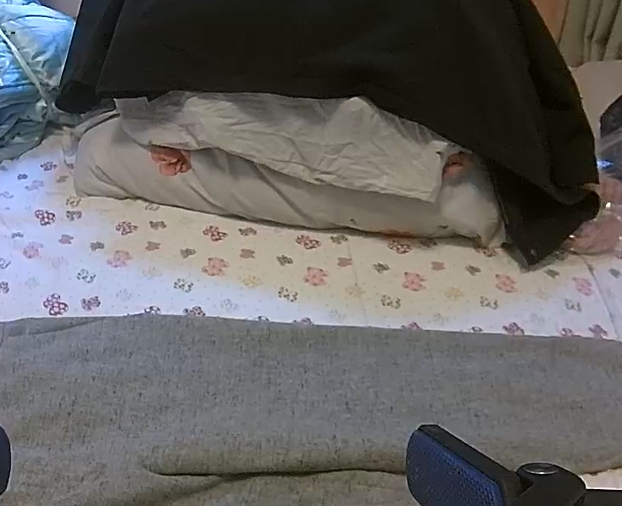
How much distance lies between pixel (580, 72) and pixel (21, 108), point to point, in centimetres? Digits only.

119.7

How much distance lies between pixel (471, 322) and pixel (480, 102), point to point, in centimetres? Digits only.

26.2

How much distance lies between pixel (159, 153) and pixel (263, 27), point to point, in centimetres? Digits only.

22.1

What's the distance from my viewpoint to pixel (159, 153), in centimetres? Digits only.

80.1

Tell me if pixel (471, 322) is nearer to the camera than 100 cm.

Yes

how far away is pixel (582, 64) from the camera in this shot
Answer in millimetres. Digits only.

1408

